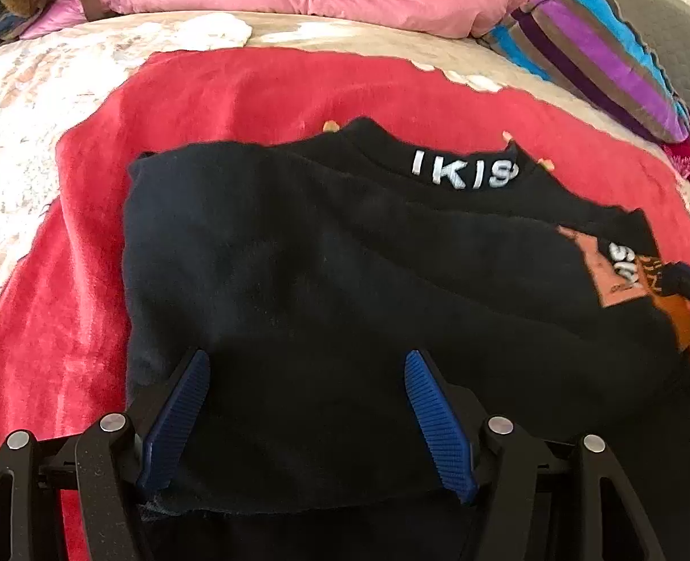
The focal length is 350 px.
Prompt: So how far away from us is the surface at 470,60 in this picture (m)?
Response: 0.493 metres

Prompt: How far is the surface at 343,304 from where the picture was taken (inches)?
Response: 5.0 inches

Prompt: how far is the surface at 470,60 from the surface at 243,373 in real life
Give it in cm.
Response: 61.6 centimetres

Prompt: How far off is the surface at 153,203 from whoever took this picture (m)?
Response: 0.125 metres

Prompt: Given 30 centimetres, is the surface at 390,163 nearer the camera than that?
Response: yes

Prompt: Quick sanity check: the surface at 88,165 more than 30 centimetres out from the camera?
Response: no

